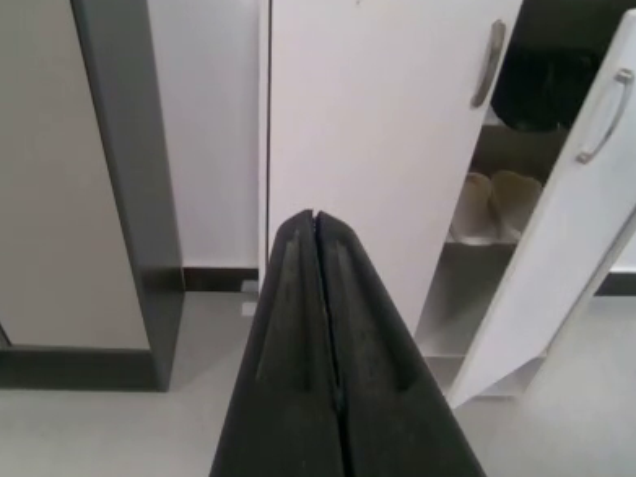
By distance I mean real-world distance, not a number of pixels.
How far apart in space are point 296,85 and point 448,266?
2.051 feet

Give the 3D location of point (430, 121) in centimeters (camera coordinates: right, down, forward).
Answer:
(12.4, -13.2, 62.5)

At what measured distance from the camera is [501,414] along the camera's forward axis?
104.6 centimetres

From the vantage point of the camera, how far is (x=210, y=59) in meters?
0.846

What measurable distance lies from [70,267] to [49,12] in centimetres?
37.1

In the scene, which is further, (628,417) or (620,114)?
(628,417)

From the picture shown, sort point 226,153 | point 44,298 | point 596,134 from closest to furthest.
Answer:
point 596,134, point 44,298, point 226,153

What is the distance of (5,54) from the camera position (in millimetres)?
531

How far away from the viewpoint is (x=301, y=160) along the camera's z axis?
644 millimetres

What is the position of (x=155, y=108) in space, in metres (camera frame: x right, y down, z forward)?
(-0.259, -0.205, 0.836)

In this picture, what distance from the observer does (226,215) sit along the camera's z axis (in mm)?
1069

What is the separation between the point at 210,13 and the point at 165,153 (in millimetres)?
249

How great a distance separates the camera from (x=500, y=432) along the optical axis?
1.019m

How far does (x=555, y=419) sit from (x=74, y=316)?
2.933 feet

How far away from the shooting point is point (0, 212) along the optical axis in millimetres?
673

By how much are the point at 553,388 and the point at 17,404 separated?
1037mm

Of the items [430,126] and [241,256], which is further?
[241,256]

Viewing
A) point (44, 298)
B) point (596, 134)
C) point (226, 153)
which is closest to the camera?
point (596, 134)

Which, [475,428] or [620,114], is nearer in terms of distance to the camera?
[620,114]

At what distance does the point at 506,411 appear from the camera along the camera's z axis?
1053mm

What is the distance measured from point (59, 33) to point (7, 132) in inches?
5.90

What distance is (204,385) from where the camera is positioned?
1.024 metres

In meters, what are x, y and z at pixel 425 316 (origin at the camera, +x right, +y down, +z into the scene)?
(0.193, 0.144, 1.008)
